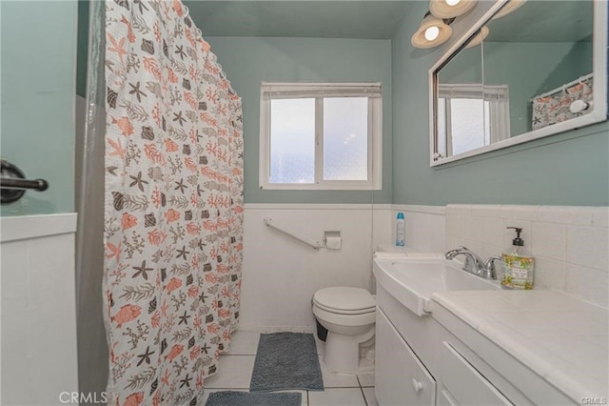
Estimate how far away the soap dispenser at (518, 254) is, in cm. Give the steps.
Edge pixels: (518, 227), (517, 289)
Real size ≈ 19.2 cm
Size in pixels = √((518 - 517)² + (289 - 227)²) = 62 px
Focal length ≈ 240 px
Distance from the camera = focal length × real size / size in pixels = 240 × 19.2 / 62 = 74.3 cm
